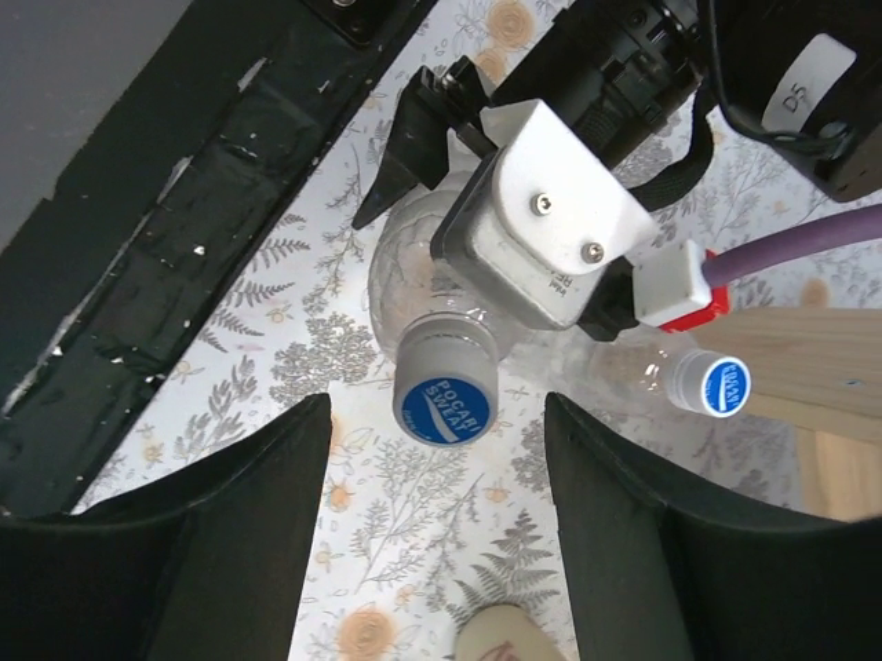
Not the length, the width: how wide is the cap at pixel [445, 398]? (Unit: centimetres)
Roughly 2.9 cm.
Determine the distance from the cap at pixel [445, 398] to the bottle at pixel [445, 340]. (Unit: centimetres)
Roughly 1.9 cm.
